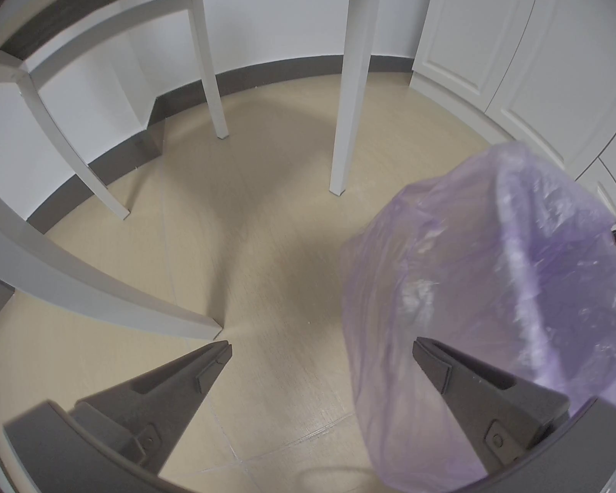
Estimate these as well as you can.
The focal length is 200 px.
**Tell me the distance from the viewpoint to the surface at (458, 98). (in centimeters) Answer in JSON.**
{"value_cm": 55.1}

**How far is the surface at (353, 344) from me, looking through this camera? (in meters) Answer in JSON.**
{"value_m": 0.260}

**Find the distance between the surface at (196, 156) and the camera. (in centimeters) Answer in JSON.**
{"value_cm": 45.9}

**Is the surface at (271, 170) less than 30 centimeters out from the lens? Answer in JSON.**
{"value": false}

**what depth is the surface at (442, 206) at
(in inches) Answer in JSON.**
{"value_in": 14.9}

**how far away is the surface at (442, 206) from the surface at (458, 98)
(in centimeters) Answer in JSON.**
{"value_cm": 61.8}

